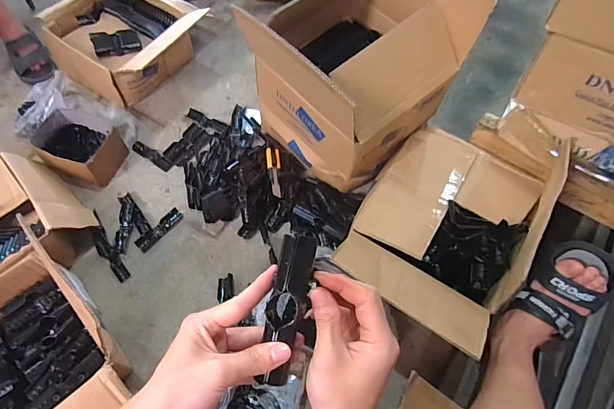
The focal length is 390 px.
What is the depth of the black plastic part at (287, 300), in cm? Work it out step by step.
Edge pixels: (305, 234), (267, 385)
Actual size parallel to the image plane ≈ 13.6 cm
Size in the image = √((305 − 267)² + (385 − 234)²) = 156 px
Distance from the camera = focal length × actual size ÷ size in the image = 390 × 13.6 ÷ 156 = 34.0 cm
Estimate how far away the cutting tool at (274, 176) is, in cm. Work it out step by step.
Edge pixels: (272, 148), (276, 197)
Actual size parallel to the image plane ≈ 11.8 cm
Size in the image = √((276 − 272)² + (197 − 148)²) = 49 px
Distance from the camera = focal length × actual size ÷ size in the image = 390 × 11.8 ÷ 49 = 93.9 cm
